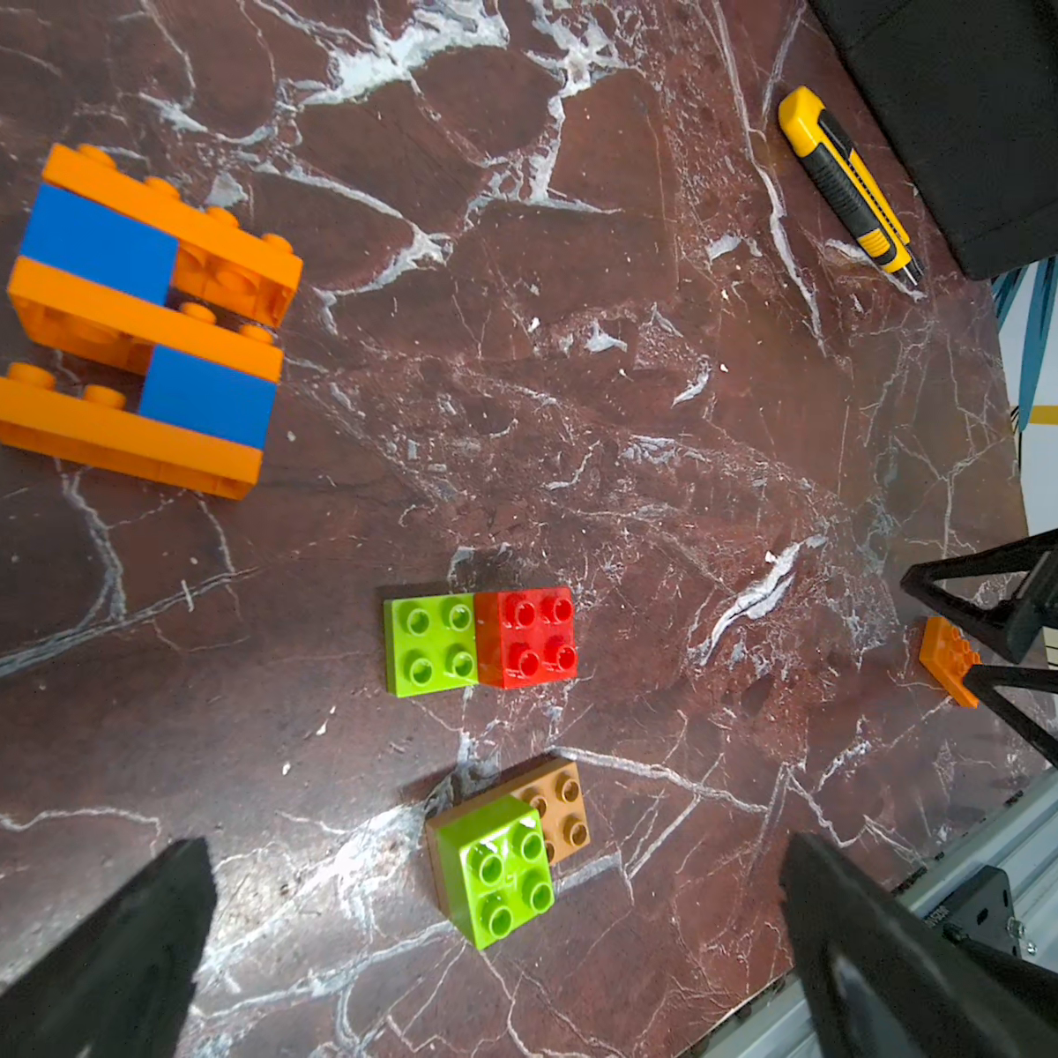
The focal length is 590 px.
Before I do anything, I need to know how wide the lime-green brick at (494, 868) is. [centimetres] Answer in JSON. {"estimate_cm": 3.5}
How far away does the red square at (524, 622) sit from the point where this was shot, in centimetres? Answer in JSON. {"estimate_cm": 20.8}
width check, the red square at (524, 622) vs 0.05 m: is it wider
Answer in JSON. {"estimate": false}
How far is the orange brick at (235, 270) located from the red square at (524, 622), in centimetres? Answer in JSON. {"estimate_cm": 13.8}
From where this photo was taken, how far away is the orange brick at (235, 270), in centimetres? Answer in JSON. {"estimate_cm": 17.3}
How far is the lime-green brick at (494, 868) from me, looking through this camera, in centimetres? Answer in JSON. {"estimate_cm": 19.4}
